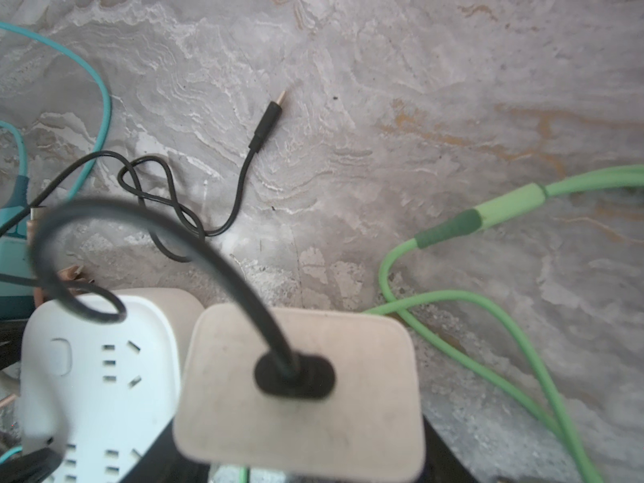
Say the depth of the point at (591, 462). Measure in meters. approximately 0.109 meters
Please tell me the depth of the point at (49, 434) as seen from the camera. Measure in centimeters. approximately 11.5 centimeters
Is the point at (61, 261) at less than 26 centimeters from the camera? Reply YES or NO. YES
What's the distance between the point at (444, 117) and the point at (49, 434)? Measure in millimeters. approximately 225 millimeters
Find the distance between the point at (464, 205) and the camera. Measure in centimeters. approximately 11.8 centimeters
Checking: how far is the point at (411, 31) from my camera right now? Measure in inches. approximately 4.9 inches
